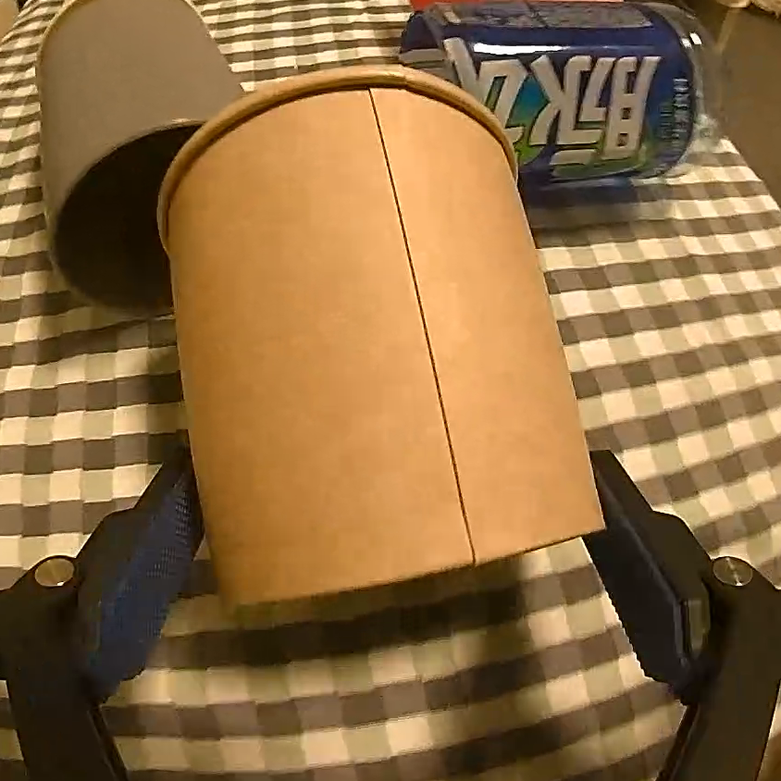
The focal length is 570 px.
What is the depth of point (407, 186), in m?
0.094
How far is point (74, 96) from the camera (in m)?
0.134
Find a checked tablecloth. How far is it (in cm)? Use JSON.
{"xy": [691, 341], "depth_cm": 17.3}
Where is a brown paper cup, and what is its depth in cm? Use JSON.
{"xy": [377, 323], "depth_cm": 8.5}
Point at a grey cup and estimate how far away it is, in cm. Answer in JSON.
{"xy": [127, 101], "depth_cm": 12.7}
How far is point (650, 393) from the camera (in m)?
0.162
